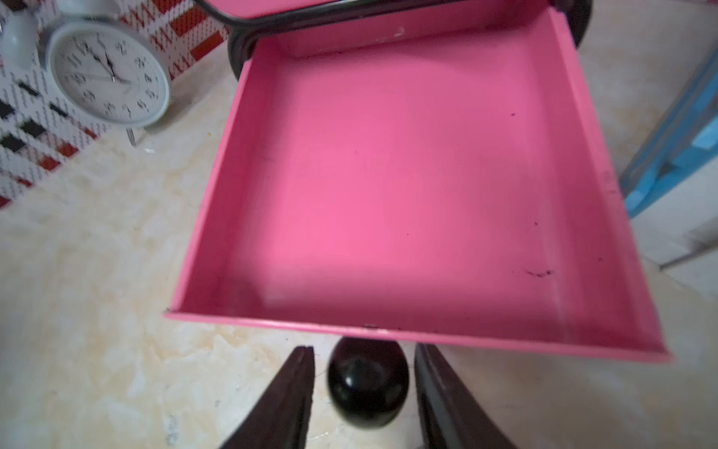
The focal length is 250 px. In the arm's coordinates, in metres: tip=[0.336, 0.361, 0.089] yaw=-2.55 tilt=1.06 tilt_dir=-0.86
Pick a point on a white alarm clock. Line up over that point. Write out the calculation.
White alarm clock: pixel (110, 75)
Spot straight below the gripper: (362, 364)
Offset right in the picture: about -0.301 m
Offset up in the picture: about 0.280 m
Picture right, in the arm's axes = (cos(yaw), sin(yaw)) = (cos(-2.55), sin(-2.55)) = (-0.830, -0.558)
Picture up, in the arm's axes = (-sin(yaw), cos(yaw)) = (0.558, -0.830)
Move = offset right * picture right + offset up * picture up = -0.301 * (-0.830, -0.558) + 0.280 * (0.558, -0.830) = (0.406, -0.064) m
Goal = tip + move = (0.336, 0.361) + (0.406, -0.064) = (0.742, 0.297) m
Length of the move = sqrt(0.406^2 + (-0.064)^2) = 0.411 m
Lined up already (within 0.02 m)? 0.411 >= 0.02, so no
